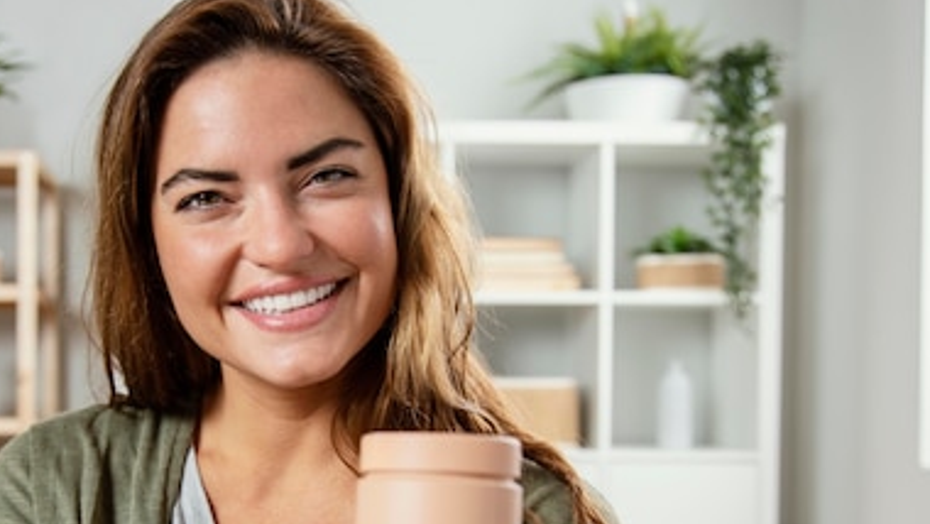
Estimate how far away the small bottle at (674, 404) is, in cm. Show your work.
Endpoints: (676, 359), (676, 450)
Physical size: about 24.3 cm
Size in pixels = 450 - 359 = 91 px
Focal length: about 1440 px
Distance = focal length * physical size / size in pixels = 1440 * 24.3 / 91 = 384.5 cm
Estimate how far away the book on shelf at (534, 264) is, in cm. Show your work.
Endpoints: (475, 276), (579, 277)
Physical size: about 27.4 cm
Size in pixels = sqrt((579 - 475)^2 + (277 - 276)^2) = 104 px
Distance = focal length * physical size / size in pixels = 1440 * 27.4 / 104 = 379.4 cm
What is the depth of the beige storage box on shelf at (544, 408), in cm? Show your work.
Endpoints: (493, 384), (579, 384)
Physical size: about 22.7 cm
Size in pixels = 579 - 493 = 86 px
Distance = focal length * physical size / size in pixels = 1440 * 22.7 / 86 = 380.1 cm
